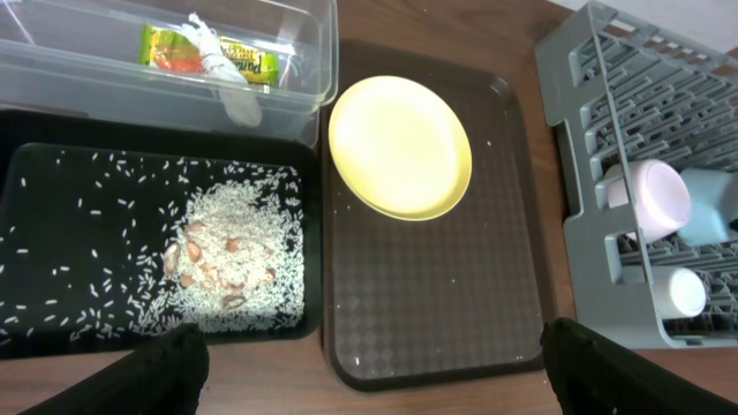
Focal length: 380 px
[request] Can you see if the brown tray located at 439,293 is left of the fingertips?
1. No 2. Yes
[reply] 1. No
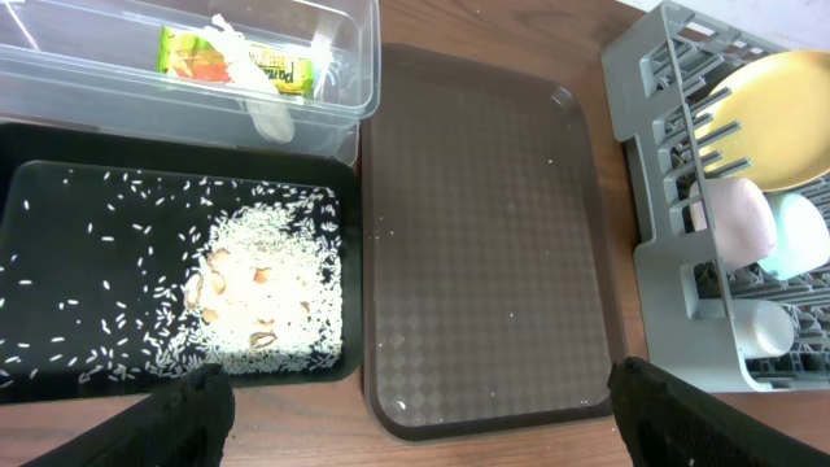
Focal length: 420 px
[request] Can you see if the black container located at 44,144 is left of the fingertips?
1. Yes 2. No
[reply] 1. Yes
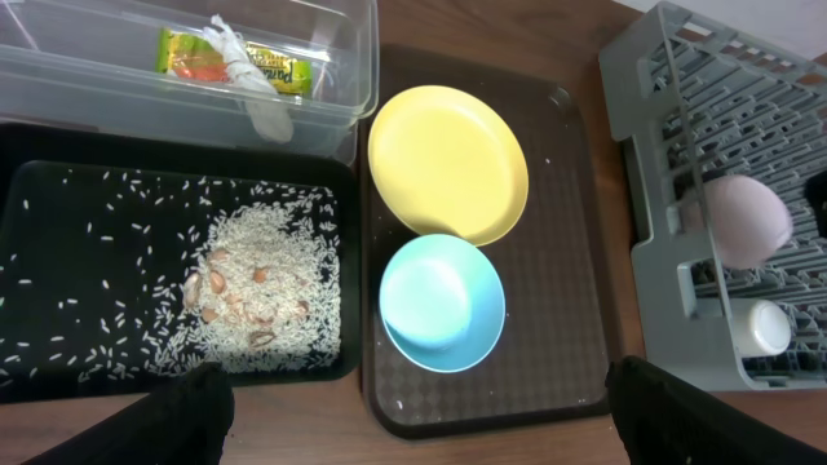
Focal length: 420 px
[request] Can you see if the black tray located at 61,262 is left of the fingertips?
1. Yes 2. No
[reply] 1. Yes
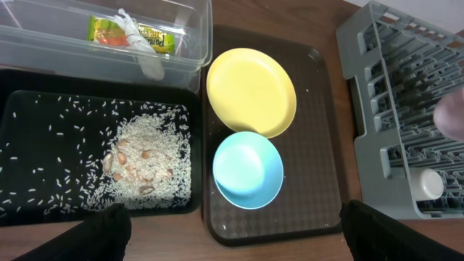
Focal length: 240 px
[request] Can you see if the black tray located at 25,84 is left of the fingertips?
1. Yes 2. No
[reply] 1. Yes
